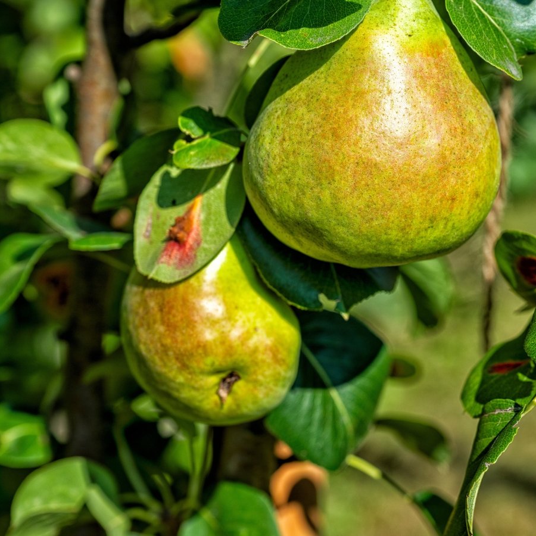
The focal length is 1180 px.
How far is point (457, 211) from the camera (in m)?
0.385
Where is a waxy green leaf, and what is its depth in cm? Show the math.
Location: (331, 390)
Opposite edges: (312, 461), (350, 320)
Apparent span = sqrt((350 - 312)^2 + (461 - 320)^2) = 146 px
Physical span: about 6.0 cm
Distance = focal length * physical span / apparent span = 1180 * 6.0 / 146 = 48.5 cm
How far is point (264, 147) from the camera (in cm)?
38.6
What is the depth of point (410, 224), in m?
0.380
